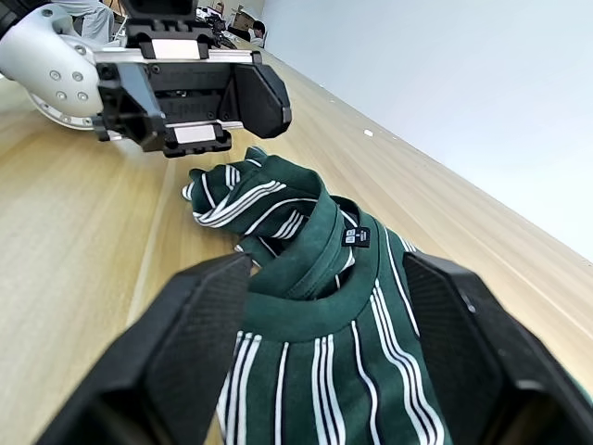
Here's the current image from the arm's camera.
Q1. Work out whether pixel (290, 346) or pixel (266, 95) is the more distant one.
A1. pixel (266, 95)

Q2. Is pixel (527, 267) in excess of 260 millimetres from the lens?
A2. yes

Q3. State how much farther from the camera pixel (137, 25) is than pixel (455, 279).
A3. about 80 millimetres

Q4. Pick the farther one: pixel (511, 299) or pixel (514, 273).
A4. pixel (514, 273)

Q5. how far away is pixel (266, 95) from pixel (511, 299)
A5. about 318 millimetres

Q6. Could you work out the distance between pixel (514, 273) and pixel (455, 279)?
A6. about 382 millimetres

